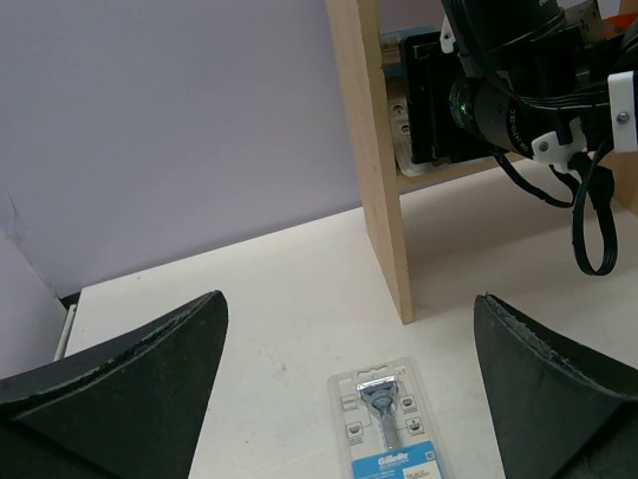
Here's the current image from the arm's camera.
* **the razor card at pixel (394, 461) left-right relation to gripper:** Right.
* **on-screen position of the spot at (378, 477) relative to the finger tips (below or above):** Below.
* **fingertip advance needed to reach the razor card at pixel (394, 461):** 3.9 centimeters.
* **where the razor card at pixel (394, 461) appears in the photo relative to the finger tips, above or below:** Below.
